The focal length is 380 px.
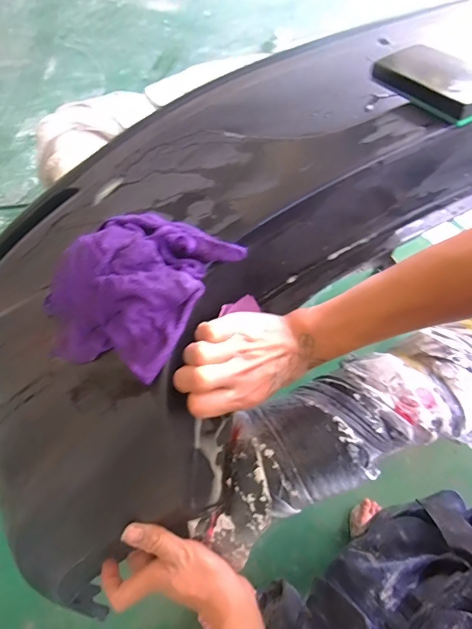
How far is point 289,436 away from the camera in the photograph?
398mm

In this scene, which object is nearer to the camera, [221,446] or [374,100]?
[221,446]

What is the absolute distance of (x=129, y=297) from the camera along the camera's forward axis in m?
0.319

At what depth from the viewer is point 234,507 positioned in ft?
1.203

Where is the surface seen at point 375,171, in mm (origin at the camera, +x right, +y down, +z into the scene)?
(137, -141, 376)

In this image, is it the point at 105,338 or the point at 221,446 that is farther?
the point at 221,446

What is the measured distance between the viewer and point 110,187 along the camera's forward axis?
0.480m

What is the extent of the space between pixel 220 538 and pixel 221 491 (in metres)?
0.040

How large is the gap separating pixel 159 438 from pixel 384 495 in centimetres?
131.0

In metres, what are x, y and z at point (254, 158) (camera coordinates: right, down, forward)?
(0.020, -0.168, 0.411)

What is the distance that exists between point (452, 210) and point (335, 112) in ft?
0.597

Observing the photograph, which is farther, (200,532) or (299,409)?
(299,409)

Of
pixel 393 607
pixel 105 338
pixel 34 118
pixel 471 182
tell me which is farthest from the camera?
pixel 34 118

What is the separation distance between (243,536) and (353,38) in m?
0.616

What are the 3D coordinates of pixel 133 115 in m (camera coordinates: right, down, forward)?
(-0.183, -0.355, 0.680)

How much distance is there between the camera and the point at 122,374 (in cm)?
33.3

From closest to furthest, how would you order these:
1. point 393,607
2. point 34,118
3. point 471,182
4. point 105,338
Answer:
point 105,338 → point 393,607 → point 471,182 → point 34,118

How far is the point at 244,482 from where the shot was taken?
375mm

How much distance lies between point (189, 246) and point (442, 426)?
0.324 meters

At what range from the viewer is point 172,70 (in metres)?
2.159

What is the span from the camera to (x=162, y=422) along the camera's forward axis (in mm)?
323

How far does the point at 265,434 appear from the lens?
401 millimetres

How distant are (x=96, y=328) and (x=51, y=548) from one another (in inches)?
9.26
